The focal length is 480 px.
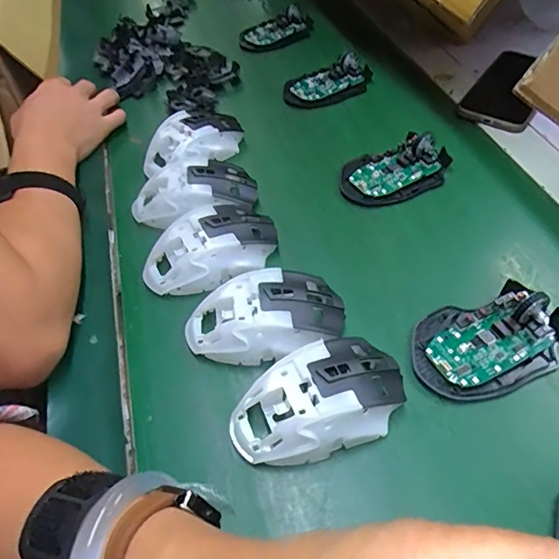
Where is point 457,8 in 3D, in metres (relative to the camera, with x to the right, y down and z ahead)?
(0.165, -0.251, 0.446)

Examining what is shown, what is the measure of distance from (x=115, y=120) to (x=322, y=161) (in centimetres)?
23.5

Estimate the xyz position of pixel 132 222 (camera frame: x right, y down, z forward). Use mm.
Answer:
(-139, -53, 454)

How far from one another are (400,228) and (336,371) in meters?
0.183

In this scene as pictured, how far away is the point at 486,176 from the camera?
1.539ft

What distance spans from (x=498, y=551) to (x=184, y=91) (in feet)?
1.834

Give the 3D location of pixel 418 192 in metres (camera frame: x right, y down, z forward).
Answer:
(0.131, -0.082, 0.455)

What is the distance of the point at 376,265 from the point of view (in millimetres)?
405

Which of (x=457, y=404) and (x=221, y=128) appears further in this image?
(x=221, y=128)

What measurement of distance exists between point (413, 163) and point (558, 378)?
9.33 inches

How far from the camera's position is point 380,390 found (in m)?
0.307

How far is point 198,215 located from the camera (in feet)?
1.297

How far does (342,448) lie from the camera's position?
11.87 inches

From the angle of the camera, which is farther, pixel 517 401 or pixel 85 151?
pixel 85 151

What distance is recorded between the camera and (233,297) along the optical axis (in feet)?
1.141

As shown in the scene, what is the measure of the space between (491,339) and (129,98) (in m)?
0.477

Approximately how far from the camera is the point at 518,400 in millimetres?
320

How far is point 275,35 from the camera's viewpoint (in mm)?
664

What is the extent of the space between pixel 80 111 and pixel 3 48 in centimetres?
23.0

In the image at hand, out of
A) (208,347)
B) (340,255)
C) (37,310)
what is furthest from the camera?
(340,255)

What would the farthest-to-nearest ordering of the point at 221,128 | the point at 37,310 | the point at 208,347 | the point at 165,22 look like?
1. the point at 165,22
2. the point at 221,128
3. the point at 208,347
4. the point at 37,310

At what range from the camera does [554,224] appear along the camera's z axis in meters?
0.424

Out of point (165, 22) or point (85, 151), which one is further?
point (165, 22)
